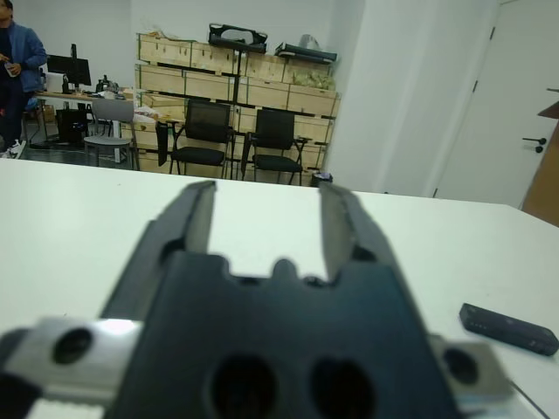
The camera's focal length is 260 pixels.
(1) Give me the range from the camera to the point at (324, 78).
Solution: 2.80 metres
(2) I'd like the distance from the camera to the point at (262, 48).
Solution: 2.51 metres
(3) If I'm looking through this camera, how far away is the point at (505, 152)?
Solution: 2.20 metres
(4) Tell me whether the point at (12, 274) is closer to the camera than the point at (437, 42).
Solution: yep
(5) Estimate the camera's range to the point at (72, 112).
Solution: 2.73 metres
